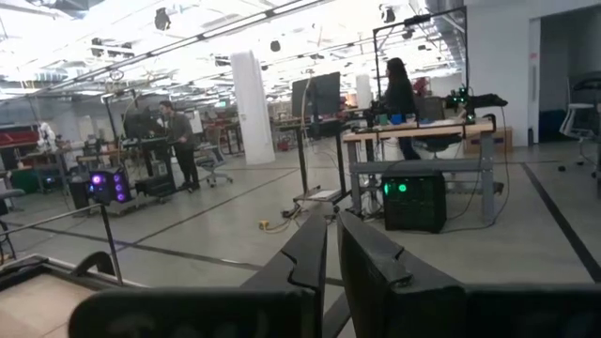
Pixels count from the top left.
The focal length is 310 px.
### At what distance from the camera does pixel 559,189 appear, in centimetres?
294.3 centimetres

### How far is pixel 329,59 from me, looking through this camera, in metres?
5.014 metres

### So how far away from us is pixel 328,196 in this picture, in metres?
3.310 metres

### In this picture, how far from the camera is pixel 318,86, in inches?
122.0 inches

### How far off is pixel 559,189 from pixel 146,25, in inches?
223.6 inches

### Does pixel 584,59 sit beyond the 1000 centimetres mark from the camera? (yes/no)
no

